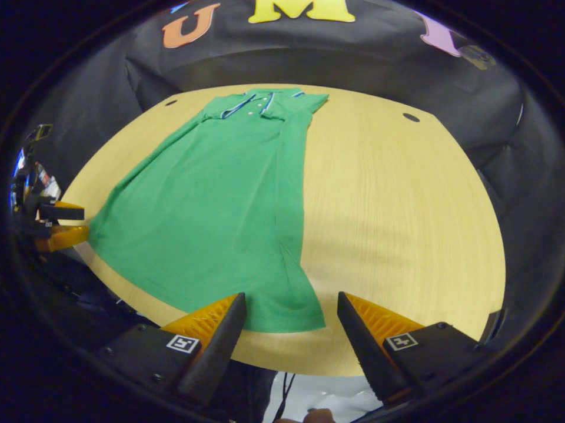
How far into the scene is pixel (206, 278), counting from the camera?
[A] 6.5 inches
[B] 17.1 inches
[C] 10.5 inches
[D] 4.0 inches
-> [A]
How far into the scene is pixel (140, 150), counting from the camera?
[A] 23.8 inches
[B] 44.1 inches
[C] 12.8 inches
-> [C]
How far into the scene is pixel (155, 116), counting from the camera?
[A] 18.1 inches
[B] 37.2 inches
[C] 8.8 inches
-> [A]
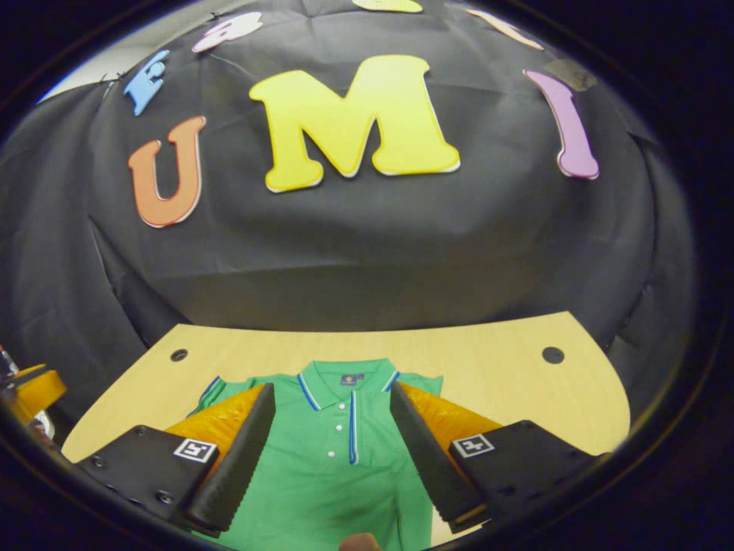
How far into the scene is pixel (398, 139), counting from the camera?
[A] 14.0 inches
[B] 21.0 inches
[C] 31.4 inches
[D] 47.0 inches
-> [A]
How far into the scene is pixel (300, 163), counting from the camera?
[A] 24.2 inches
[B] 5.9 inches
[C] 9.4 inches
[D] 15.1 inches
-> [D]
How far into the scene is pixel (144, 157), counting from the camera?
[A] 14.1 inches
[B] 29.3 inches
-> [A]
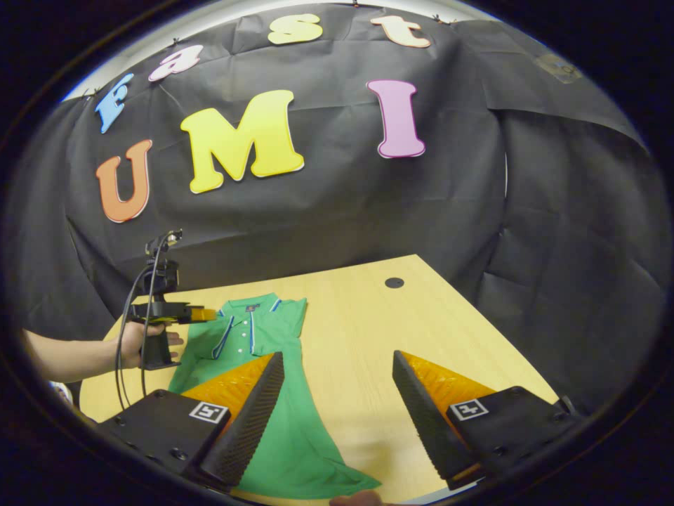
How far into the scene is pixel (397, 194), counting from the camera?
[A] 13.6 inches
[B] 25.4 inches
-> [B]
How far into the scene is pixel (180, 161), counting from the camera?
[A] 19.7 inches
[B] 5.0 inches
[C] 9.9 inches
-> [A]
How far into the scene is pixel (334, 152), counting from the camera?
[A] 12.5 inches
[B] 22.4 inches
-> [B]
